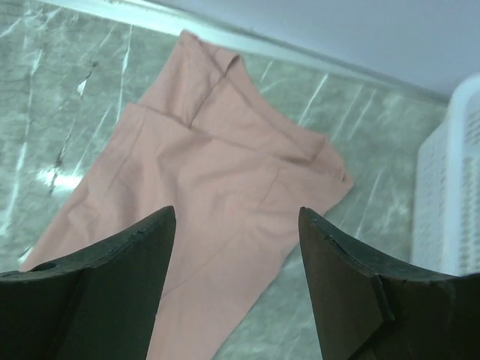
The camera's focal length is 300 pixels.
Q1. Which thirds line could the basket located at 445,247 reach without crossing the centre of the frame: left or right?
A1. right

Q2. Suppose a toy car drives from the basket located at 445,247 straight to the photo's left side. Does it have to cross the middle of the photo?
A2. yes

